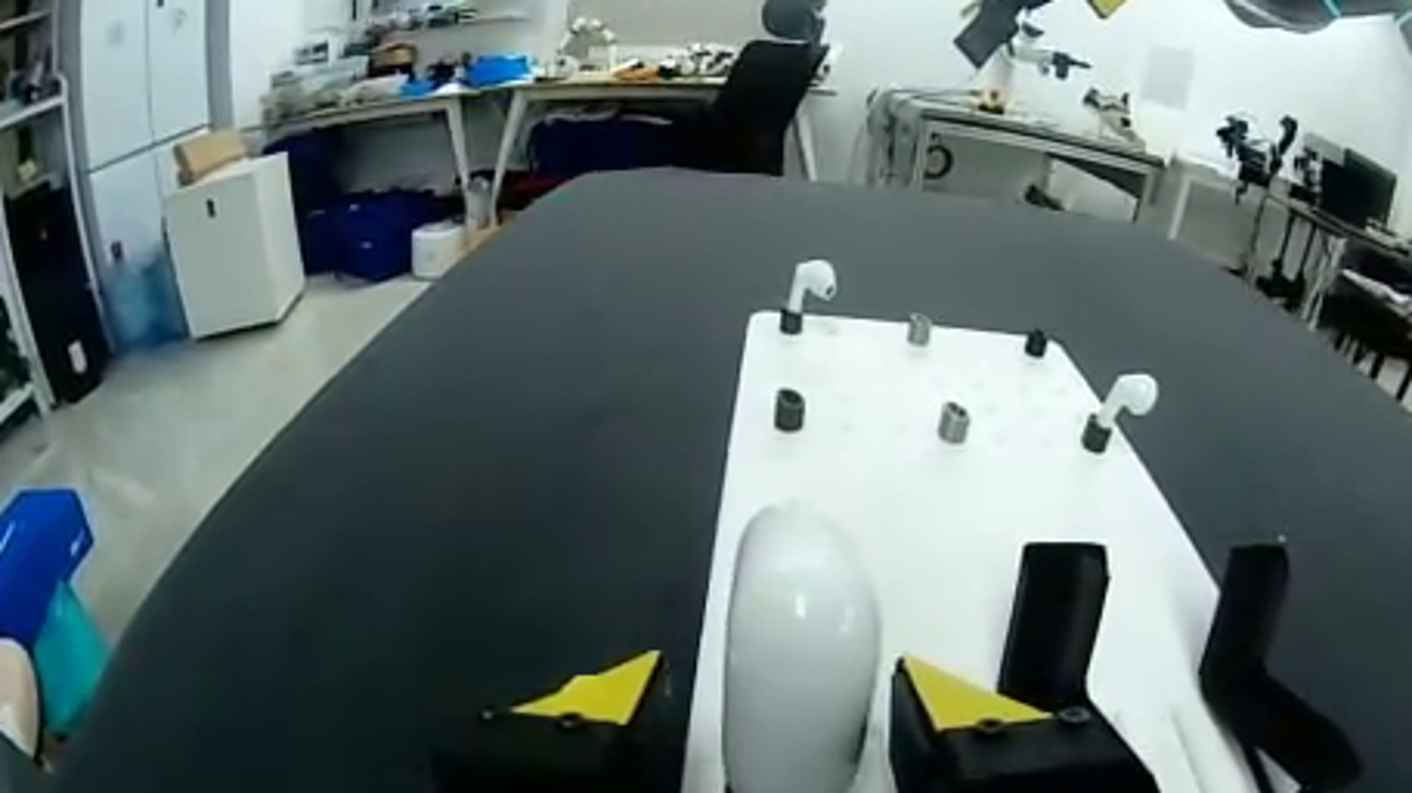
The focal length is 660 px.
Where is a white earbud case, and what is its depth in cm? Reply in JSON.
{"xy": [800, 639], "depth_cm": 8.4}
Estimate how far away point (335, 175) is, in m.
2.63
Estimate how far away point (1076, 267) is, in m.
0.48
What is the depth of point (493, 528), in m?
0.19
